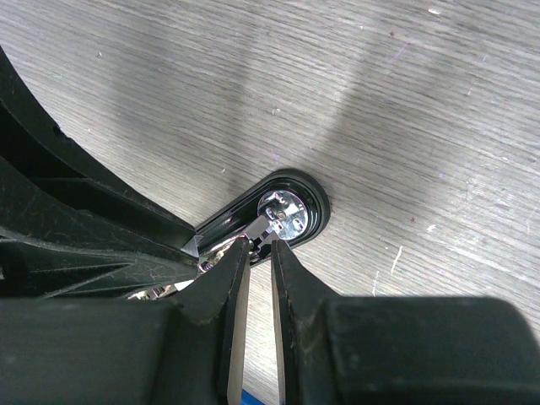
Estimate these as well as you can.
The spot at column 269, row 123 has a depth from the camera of 17.0 cm.
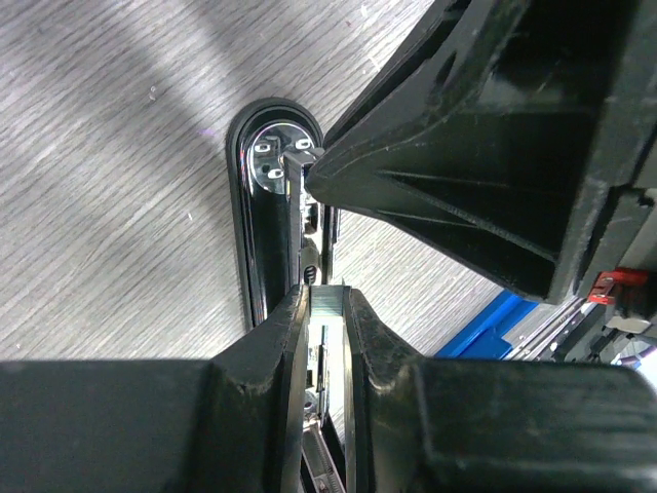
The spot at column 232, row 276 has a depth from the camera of 18.2 cm.
